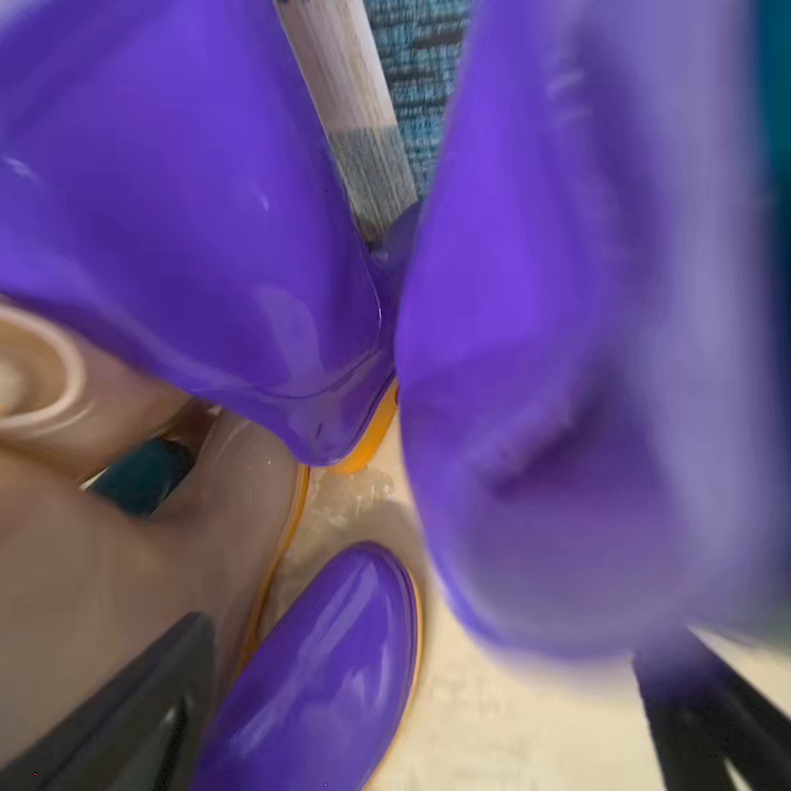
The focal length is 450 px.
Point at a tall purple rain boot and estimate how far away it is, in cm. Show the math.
Location: (304, 729)
Edge pixels: (258, 649), (393, 738)
Size in the image = √((393 - 258)² + (738 - 649)²) = 162 px
Actual size ≈ 8.9 cm
Distance from the camera = focal length × actual size / size in the image = 450 × 8.9 / 162 = 24.7 cm
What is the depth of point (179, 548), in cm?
24.1
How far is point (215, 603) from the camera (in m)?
0.256
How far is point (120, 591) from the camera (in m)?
0.195
